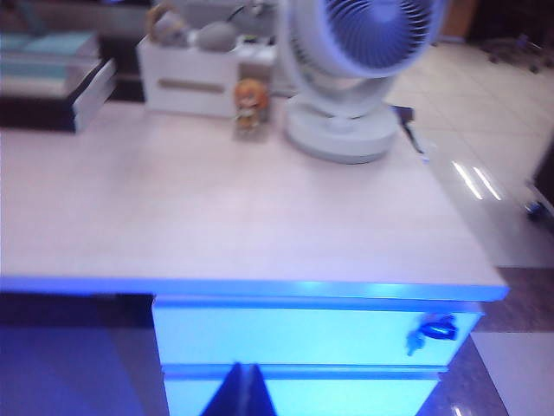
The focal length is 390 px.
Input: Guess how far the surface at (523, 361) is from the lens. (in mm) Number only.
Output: 1279
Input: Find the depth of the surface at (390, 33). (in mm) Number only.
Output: 564
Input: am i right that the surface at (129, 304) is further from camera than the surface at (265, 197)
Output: yep
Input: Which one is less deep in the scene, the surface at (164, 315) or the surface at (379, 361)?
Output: surface at (164, 315)
